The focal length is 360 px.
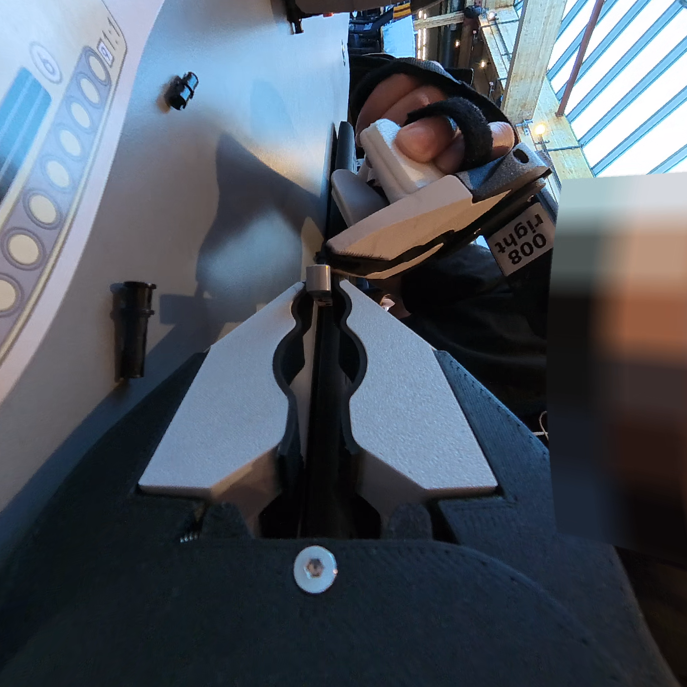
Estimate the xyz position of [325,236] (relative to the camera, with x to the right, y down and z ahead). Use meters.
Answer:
(-0.019, -0.108, 0.355)

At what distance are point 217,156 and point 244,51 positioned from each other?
0.238 feet

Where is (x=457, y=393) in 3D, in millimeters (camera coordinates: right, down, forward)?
(25, 11, 85)

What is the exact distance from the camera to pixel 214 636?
0.05m

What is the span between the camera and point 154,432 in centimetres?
7.4

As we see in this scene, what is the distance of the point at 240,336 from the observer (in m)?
0.10

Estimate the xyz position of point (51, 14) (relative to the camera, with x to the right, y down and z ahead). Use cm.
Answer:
(-5.6, -6.3, 6.2)

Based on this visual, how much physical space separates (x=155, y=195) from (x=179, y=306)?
0.03m

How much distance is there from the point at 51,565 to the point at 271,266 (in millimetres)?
161

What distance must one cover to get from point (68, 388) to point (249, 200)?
12.5 cm

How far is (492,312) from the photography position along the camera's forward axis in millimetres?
418

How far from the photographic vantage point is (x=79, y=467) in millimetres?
68

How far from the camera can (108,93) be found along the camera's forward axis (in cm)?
7.5

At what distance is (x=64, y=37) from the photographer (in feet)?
0.21

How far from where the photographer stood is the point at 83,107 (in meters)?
0.07

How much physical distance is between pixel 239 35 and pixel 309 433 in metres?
0.24

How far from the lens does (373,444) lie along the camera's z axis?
73 mm
